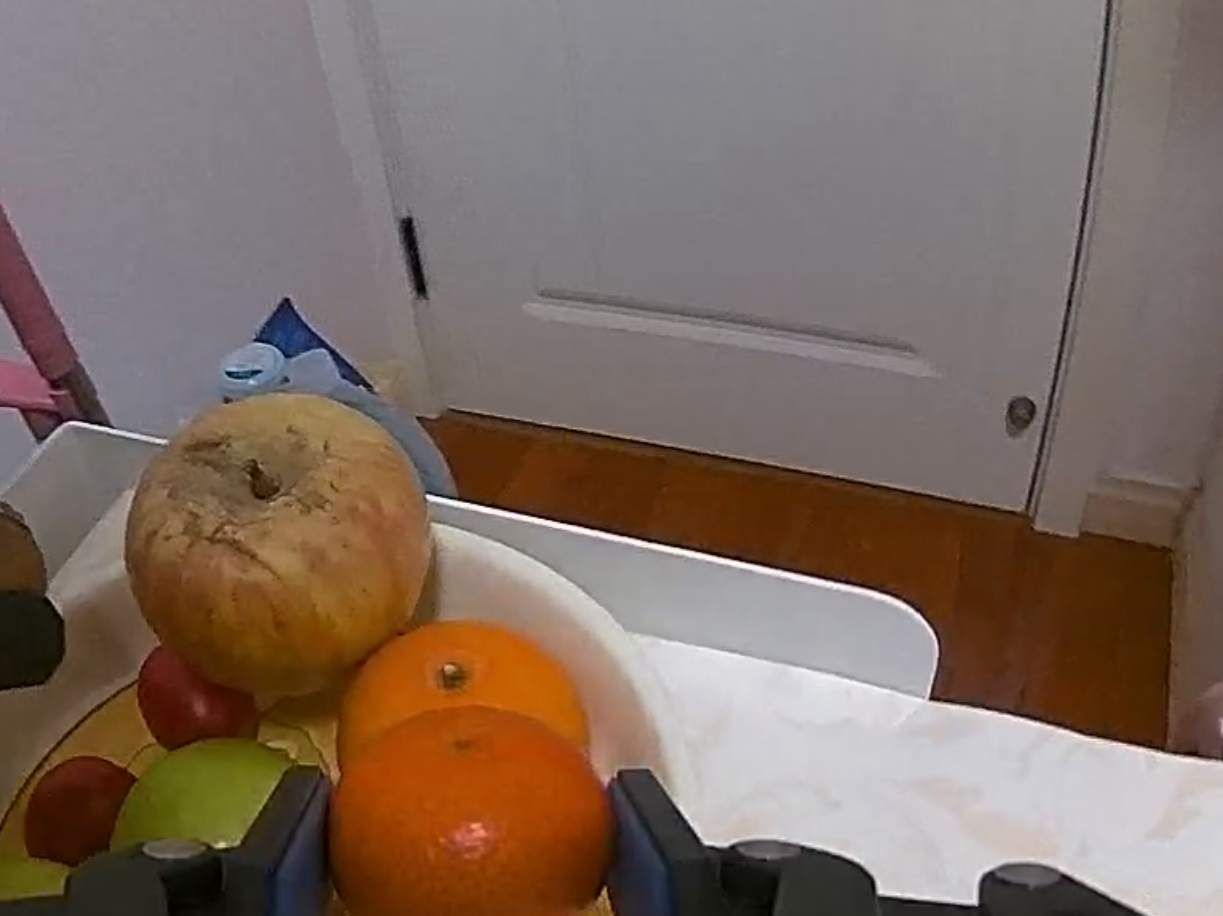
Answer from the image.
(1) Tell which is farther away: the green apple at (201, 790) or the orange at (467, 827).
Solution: green apple
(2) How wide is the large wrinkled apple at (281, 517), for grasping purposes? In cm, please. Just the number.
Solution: 7.0
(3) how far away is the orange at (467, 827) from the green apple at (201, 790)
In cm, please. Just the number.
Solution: 13.0
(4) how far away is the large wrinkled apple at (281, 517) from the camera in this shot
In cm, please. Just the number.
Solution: 25.5
